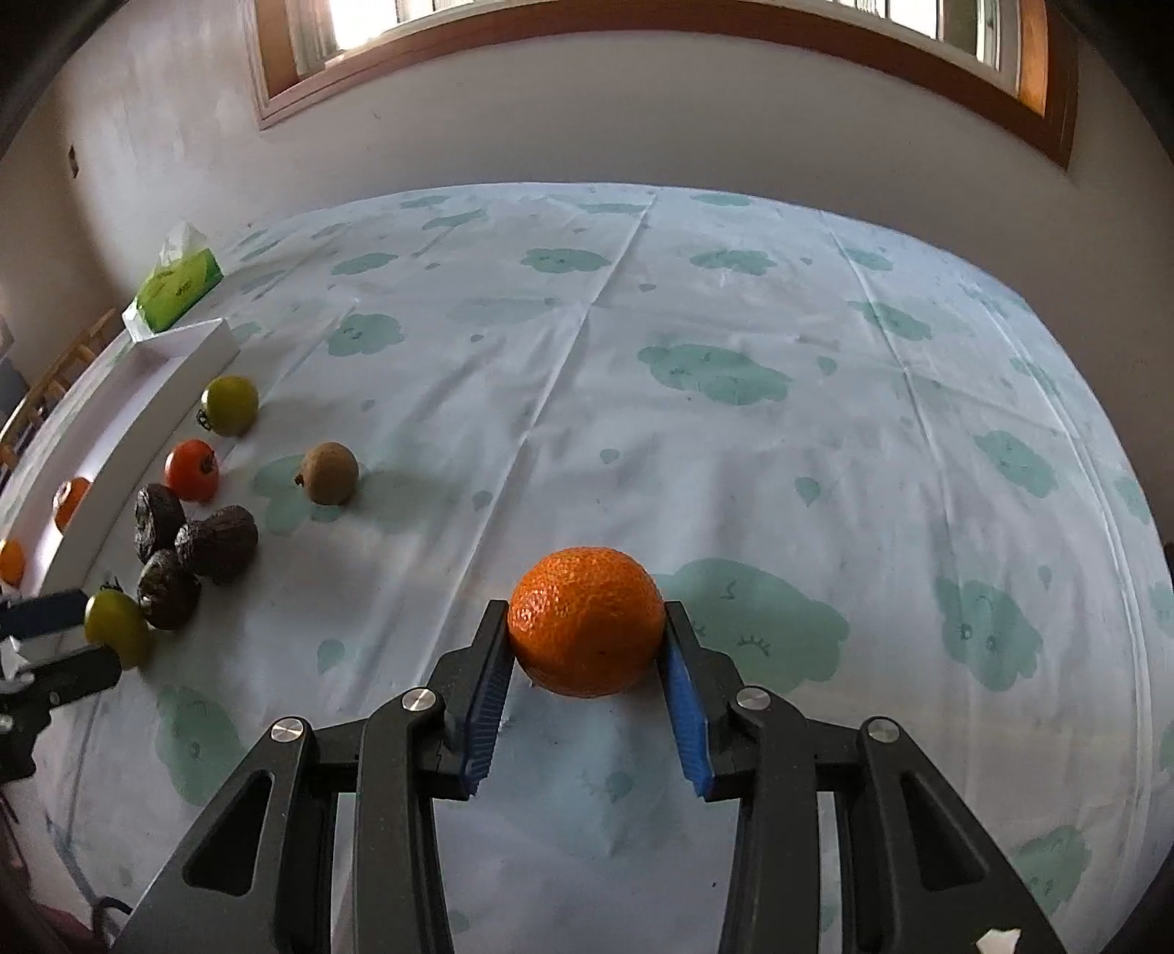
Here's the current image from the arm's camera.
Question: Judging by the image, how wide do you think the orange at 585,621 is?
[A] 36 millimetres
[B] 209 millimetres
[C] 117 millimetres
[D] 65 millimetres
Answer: A

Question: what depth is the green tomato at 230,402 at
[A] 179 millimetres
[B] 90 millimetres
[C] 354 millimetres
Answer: A

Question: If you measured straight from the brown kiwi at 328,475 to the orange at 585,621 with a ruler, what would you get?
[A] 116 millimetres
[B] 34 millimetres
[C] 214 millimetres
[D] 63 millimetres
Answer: A

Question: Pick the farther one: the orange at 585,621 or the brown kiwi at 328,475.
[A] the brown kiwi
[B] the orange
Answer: A

